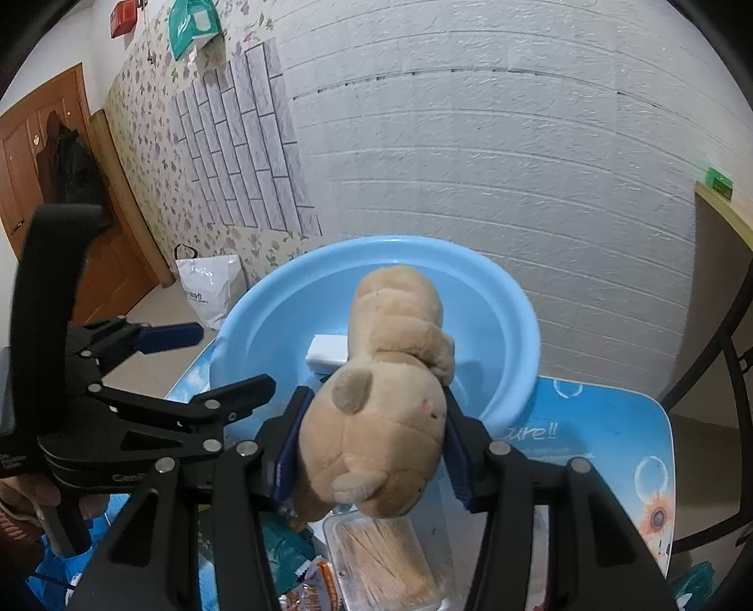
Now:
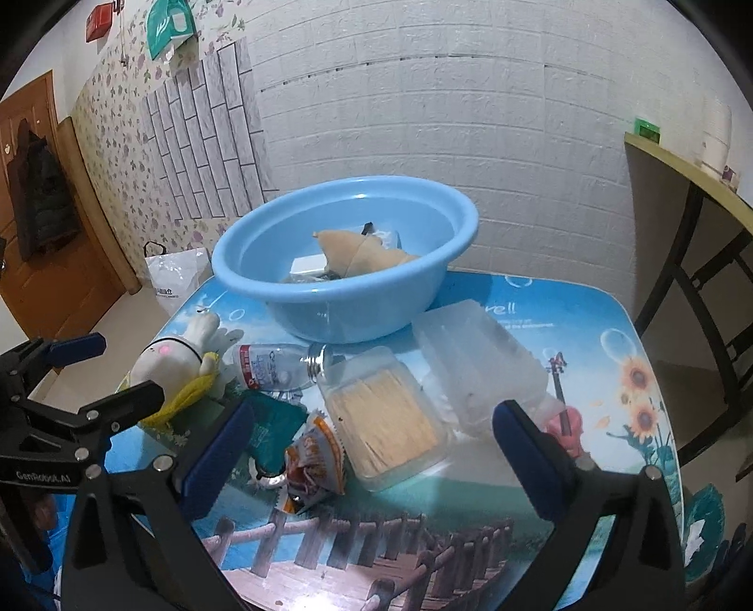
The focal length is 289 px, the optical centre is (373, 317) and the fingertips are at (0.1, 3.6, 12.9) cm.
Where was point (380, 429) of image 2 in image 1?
[381, 573]
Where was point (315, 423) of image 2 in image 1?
[317, 566]
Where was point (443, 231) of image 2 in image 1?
[493, 335]
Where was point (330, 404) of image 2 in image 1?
[335, 540]
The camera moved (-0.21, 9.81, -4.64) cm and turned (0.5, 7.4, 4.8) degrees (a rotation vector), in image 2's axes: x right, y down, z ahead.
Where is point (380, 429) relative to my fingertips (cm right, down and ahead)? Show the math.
Same point in image 1: (381, 573)
Lens distortion: too large to triangulate
Depth ≈ 17.9 cm
Right of the camera ≈ 0.5 cm
Down from the camera ≈ 7.3 cm
Offset = (right, down, depth) − fingertips = (0.5, 7.3, 17.9) − (0.1, 3.6, 12.9) = (0.4, 3.7, 5.0) cm
Between the fingers? no
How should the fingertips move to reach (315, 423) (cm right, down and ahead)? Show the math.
Same point in image 1: (317, 566)
Lens distortion: too large to triangulate
Depth ≈ 17.1 cm
Right of the camera ≈ -3.7 cm
Down from the camera ≈ 6.7 cm
Offset = (right, down, depth) − fingertips = (-3.7, 6.7, 17.1) − (0.1, 3.6, 12.9) = (-3.8, 3.1, 4.2) cm
Between the fingers? no
